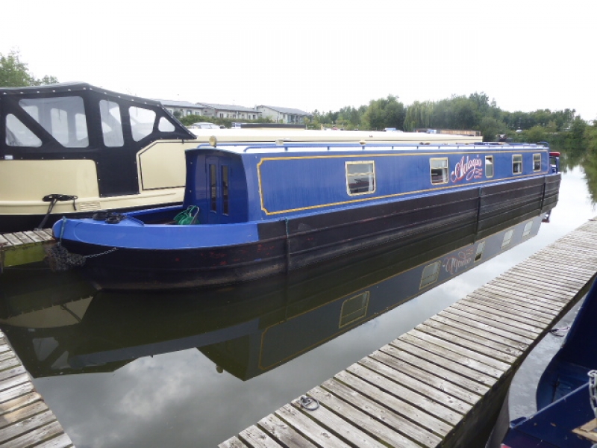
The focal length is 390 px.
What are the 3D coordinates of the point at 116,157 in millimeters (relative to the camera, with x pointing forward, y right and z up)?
(6996, -3281, 1206)

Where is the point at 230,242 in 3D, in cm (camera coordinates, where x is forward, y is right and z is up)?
(554, -97, -26)

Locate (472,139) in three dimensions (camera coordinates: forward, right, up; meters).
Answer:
(14.28, 6.39, 3.12)

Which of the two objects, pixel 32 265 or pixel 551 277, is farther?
pixel 32 265

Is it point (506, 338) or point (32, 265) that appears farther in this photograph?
point (32, 265)

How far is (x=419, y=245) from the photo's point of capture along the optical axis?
27.9ft

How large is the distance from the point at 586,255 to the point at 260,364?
5471mm

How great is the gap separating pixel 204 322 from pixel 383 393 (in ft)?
9.90

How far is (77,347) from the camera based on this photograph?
15.5 feet

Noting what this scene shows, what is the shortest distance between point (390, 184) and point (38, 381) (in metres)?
6.52

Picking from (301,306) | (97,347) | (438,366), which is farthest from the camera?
(301,306)

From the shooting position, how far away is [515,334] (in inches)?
147

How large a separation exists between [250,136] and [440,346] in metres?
6.80

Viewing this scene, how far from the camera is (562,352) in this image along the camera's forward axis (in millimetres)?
3277

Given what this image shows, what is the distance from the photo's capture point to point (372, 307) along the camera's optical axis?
5852mm

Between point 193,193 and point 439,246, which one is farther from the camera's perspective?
point 439,246

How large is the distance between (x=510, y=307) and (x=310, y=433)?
2962mm

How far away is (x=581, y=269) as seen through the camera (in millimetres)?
5527

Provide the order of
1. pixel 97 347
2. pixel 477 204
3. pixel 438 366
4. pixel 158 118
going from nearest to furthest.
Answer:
pixel 438 366
pixel 97 347
pixel 158 118
pixel 477 204

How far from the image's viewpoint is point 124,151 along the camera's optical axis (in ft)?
23.3

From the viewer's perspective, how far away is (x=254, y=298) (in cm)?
584

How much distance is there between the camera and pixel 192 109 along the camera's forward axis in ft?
182

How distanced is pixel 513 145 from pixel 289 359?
461 inches
